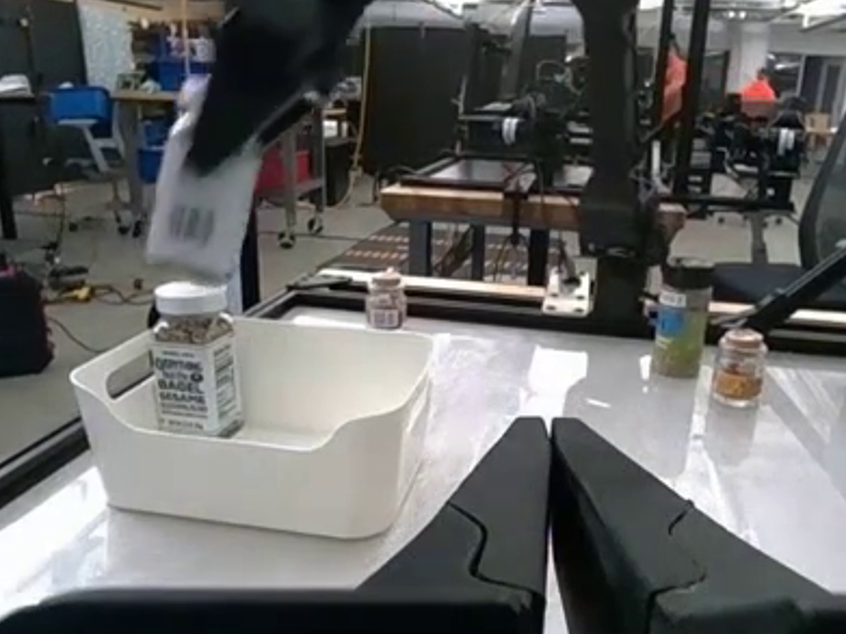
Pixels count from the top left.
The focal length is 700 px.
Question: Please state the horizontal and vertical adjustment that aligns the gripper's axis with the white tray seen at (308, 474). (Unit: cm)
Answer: 10.6cm left, 14.1cm down

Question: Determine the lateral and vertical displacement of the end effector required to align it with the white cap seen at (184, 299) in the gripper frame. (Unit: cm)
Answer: 17.9cm left, 6.0cm down

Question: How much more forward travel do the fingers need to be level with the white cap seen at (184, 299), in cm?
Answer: 27.1cm

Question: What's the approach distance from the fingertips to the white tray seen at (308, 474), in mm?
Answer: 223mm

